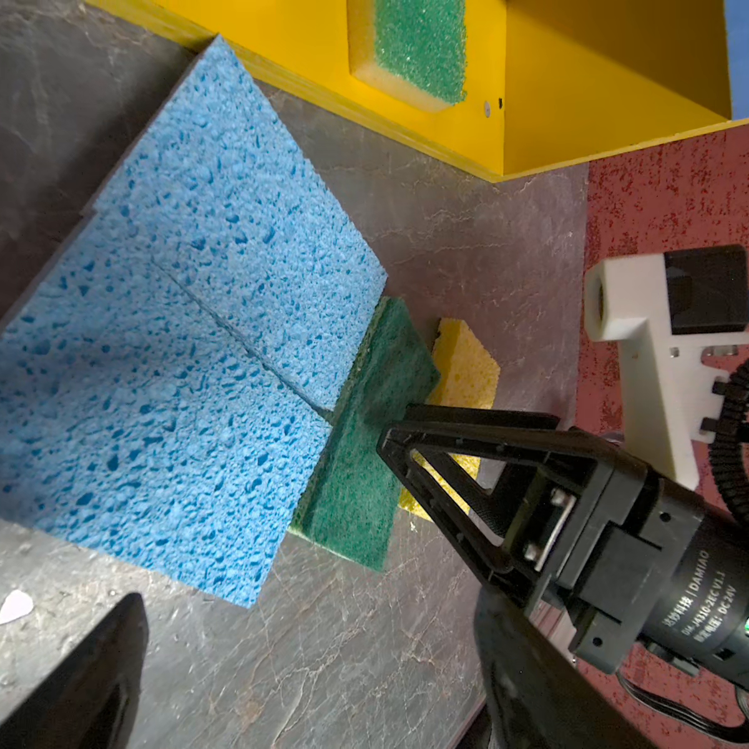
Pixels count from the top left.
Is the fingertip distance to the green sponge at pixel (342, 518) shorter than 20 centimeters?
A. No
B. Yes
B
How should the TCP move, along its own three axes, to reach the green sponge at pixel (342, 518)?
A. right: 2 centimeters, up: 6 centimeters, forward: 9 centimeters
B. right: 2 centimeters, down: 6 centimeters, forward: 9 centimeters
B
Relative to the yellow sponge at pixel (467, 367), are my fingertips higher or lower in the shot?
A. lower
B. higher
A
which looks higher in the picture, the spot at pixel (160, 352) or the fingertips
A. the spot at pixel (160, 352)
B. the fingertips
A
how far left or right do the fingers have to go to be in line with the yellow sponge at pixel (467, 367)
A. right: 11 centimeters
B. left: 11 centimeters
A
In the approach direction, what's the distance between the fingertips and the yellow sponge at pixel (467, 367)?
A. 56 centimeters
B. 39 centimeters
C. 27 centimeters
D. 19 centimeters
D
